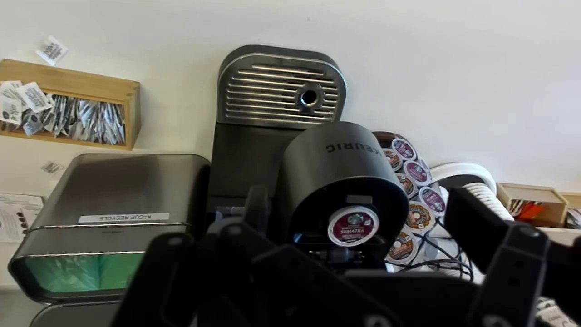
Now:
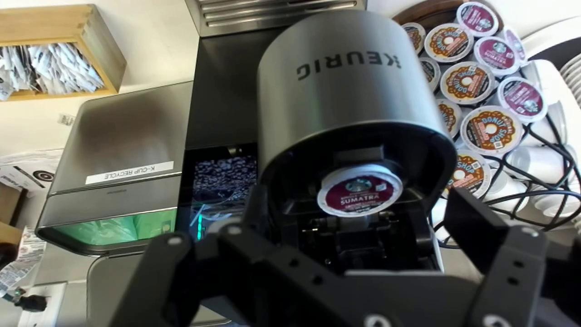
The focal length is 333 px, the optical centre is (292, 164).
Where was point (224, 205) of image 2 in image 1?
hidden
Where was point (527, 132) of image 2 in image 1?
[437, 222]
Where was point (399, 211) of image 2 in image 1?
[367, 252]
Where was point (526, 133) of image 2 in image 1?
[436, 222]
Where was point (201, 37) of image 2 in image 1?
[217, 122]
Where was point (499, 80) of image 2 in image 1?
[419, 187]
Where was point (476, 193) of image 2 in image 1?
[408, 257]
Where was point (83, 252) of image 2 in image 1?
[36, 297]
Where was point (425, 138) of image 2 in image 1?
[396, 193]
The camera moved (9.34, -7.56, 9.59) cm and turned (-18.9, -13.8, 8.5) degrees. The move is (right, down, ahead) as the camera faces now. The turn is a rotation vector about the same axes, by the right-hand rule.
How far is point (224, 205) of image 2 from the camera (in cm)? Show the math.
Same point in image 1: hidden, so can't triangulate
Estimated depth ≈ 27.8 cm
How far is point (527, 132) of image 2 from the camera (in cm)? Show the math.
Same point in image 1: (437, 222)
Lens distortion: small
With the camera's turn undone = (437, 222) rotated by (18.9, 13.8, -8.5) degrees = (548, 79)
Shift in y = 79 - 132 = -53 px
Pixels from centre = 79 - 164 = -85 px
Depth = (focal length * move down - pixels from centre * move ahead) / shift = (333 * (-7.56) - (-85) * 9.59) / (-53) = (-2517.48 - (-815.15)) / (-53) = -1702.33 / (-53) = 32.1 cm
